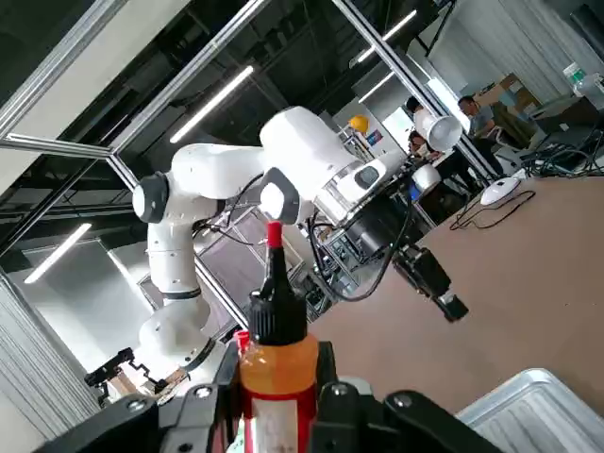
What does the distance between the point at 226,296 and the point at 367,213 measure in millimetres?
1265

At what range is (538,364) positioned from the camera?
0.46m

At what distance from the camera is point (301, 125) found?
20.20 inches

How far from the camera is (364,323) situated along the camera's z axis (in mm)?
1066

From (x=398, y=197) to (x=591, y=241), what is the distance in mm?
412

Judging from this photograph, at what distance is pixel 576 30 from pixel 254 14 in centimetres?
109.4

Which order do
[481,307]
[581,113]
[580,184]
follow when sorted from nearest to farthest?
[481,307] → [580,184] → [581,113]

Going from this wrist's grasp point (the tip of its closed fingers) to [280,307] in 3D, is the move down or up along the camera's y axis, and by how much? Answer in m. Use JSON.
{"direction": "up", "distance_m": 0.028}

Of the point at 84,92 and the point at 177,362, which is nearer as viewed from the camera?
the point at 177,362

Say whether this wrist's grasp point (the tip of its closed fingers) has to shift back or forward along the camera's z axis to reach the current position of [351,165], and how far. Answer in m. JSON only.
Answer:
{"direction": "forward", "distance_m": 0.321}

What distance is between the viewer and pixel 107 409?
103 millimetres

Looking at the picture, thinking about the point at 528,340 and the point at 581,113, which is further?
the point at 581,113

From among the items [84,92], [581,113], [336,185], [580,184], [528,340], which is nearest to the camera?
[336,185]

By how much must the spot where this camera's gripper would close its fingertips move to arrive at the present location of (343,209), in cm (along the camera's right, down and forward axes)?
(5.8, -7.7, 30.3)

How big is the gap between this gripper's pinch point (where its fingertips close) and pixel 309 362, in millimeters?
32

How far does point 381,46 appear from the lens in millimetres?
1380

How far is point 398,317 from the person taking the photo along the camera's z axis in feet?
3.03

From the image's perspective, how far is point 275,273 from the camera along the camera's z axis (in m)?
0.13

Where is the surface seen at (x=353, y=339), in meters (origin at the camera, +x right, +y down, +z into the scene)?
(0.139, 0.309, 1.013)

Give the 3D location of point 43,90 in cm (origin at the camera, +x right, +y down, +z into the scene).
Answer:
(-75.8, -40.3, 105.9)

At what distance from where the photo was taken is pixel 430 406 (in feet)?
0.33

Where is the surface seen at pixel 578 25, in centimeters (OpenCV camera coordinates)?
(70.1, -51.5, 92.6)

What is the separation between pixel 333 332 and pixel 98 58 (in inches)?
99.05

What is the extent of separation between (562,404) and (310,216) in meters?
0.37

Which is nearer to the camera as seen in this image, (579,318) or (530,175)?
(579,318)

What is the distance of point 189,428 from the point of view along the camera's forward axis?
88mm

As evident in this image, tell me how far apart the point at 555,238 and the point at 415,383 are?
15.79 inches
